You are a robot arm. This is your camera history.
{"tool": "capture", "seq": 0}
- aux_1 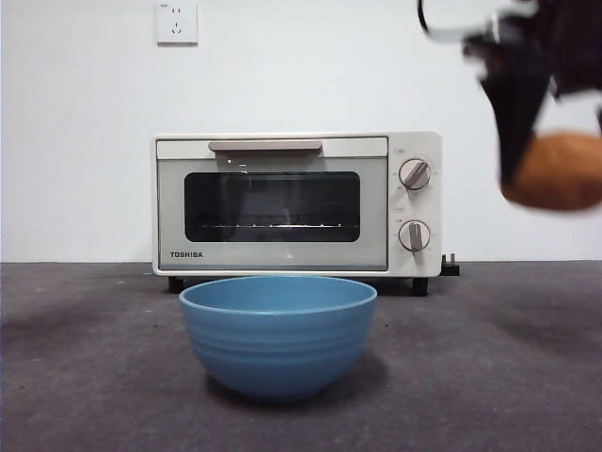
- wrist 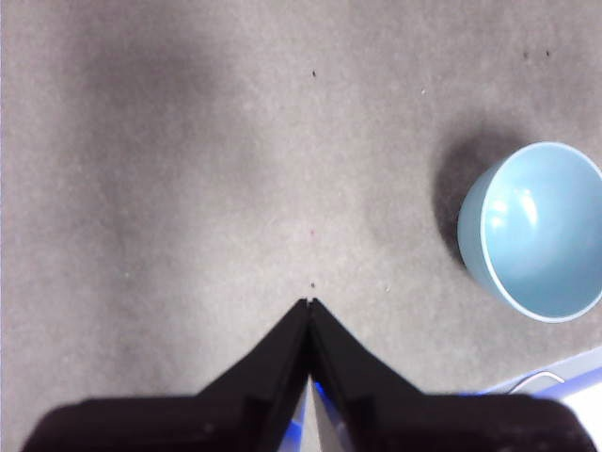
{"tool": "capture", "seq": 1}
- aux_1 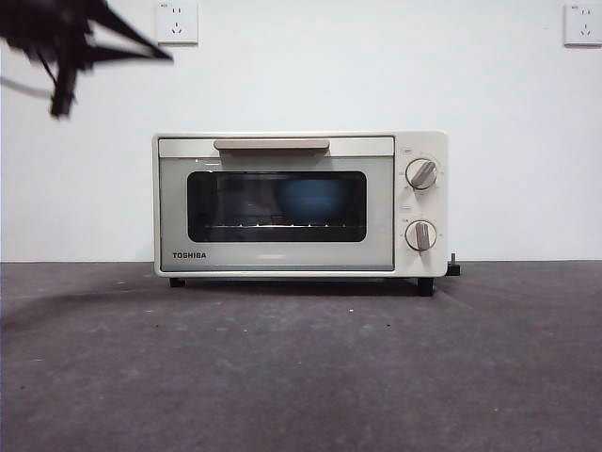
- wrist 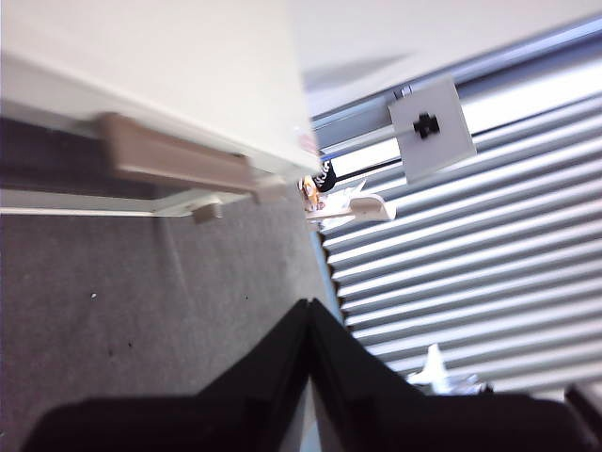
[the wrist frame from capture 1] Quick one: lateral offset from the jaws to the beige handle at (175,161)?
It's 0.070 m to the left.
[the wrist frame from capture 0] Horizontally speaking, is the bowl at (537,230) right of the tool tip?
yes
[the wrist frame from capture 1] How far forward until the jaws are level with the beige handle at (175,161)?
0.115 m.
